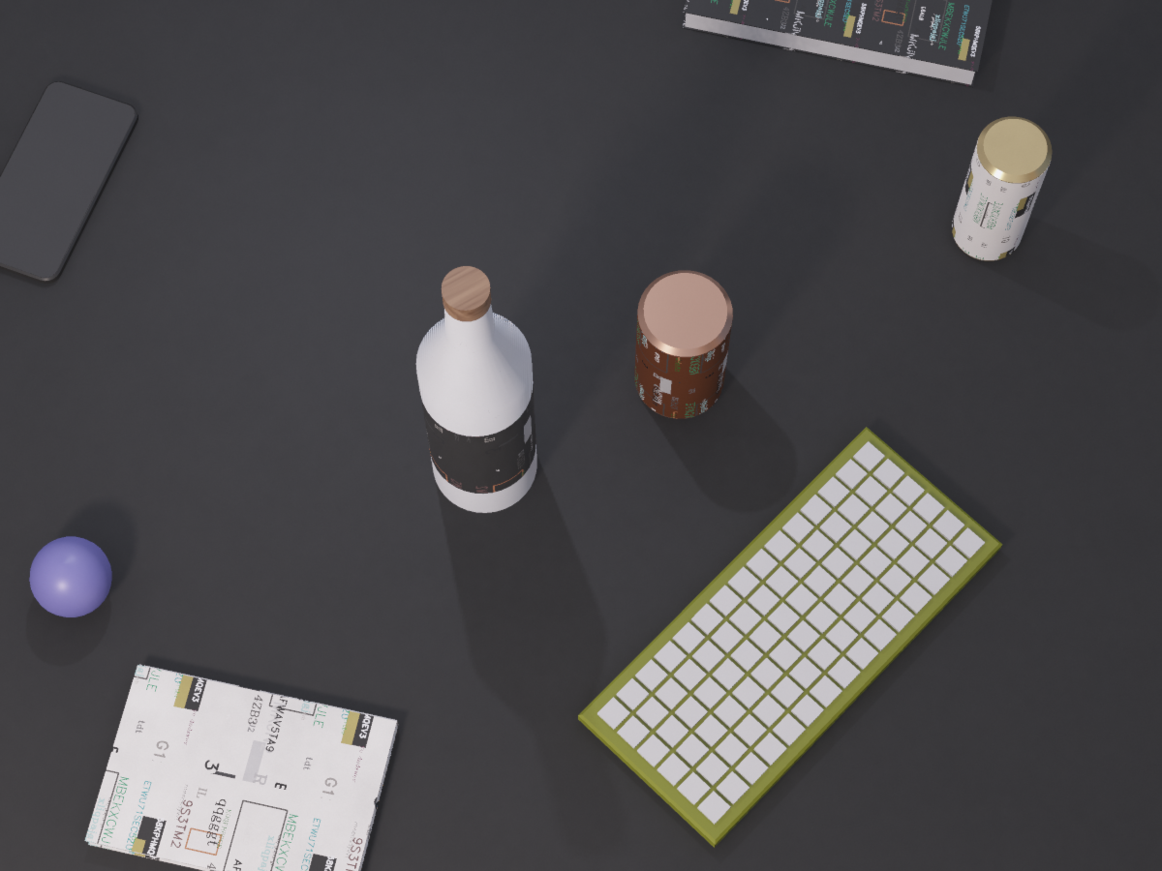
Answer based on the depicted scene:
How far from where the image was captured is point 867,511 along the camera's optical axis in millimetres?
1727

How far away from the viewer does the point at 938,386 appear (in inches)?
70.04

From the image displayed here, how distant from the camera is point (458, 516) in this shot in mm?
1742

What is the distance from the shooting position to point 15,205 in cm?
182.7

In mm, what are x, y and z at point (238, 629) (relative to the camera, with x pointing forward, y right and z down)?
(1711, -243, 138)

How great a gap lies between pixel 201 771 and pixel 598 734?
0.28 meters

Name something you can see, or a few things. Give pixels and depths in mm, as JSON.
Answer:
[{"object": "can", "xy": [682, 344], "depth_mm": 1659}, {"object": "ball", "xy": [71, 577], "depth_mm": 1668}]

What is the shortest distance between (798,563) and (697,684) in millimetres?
114

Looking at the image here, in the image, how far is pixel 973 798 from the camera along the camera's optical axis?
1665 mm

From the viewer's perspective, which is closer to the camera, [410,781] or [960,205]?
[410,781]

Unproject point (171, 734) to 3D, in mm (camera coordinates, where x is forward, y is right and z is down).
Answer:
(1670, -283, 207)

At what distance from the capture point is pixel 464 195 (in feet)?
6.03

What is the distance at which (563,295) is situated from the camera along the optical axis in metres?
1.81

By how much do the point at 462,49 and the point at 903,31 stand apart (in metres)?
0.34

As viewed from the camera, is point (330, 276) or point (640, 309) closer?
point (640, 309)

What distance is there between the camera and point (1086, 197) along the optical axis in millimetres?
1836

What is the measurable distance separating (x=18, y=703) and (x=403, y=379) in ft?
1.18
